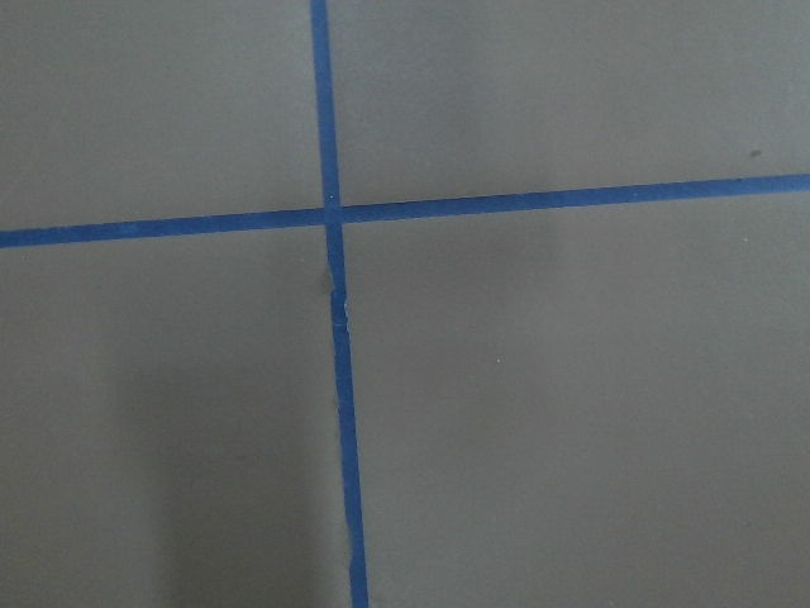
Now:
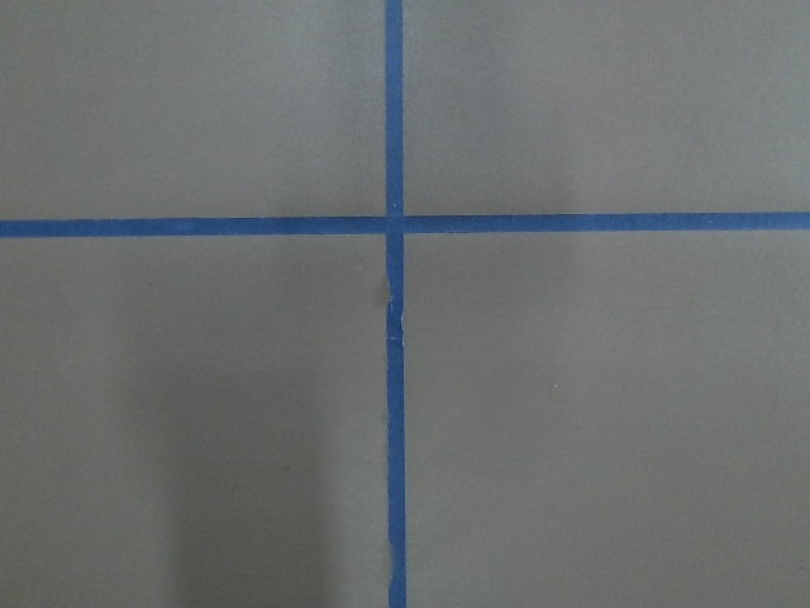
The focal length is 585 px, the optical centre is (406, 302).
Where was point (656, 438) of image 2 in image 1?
[598, 405]
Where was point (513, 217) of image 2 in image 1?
[446, 201]
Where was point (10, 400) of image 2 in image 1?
out of view
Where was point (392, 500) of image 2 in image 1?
[347, 483]
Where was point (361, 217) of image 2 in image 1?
[300, 210]
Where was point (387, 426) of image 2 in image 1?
[338, 410]
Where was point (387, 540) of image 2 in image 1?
[345, 521]
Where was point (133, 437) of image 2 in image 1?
[90, 438]
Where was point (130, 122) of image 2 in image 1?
[71, 133]
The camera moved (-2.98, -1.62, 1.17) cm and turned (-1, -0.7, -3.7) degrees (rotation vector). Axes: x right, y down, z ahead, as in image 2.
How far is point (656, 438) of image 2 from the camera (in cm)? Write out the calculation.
Match in image 1: (598, 405)
Lens distortion: small
Without the rotation = (598, 405) rotated by (1, 0.7, 3.7) degrees = (599, 407)
Parallax in x = 599 - 656 = -57 px
Pixels from centre = 599 - 406 = 193 px
Depth = (focal length * move right - pixels from centre * move ahead) / parallax = (585 * (-2.98) - 193 * 1.17) / (-57) = (-1743.3 - 225.81) / (-57) = -1969.11 / (-57) = 34.5 cm
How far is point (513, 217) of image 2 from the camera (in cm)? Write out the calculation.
Match in image 1: (446, 201)
Lens distortion: small
Without the rotation = (446, 201) rotated by (1, 0.7, 3.7) degrees = (460, 193)
Parallax in x = 460 - 513 = -53 px
Pixels from centre = 460 - 406 = 54 px
Depth = (focal length * move right - pixels from centre * move ahead) / parallax = (585 * (-2.98) - 54 * 1.17) / (-53) = (-1743.3 - 63.18) / (-53) = -1806.48 / (-53) = 34.1 cm
